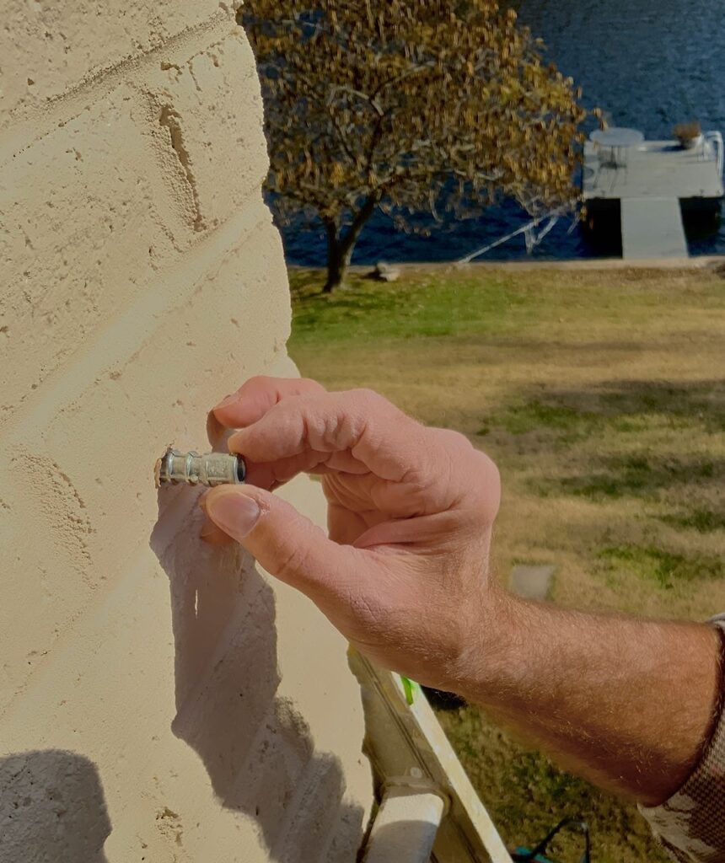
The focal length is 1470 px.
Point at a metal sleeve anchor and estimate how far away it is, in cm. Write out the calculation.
Position in the image: (198, 469)
Edges: (153, 469), (246, 469)
Size in the image = 246 − 153 = 93 px
True size ≈ 3.6 cm
Distance = focal length × true size / size in the image = 1470 × 3.6 / 93 = 56.9 cm
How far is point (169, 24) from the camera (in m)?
0.553
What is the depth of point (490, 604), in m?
0.676
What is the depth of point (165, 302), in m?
0.573
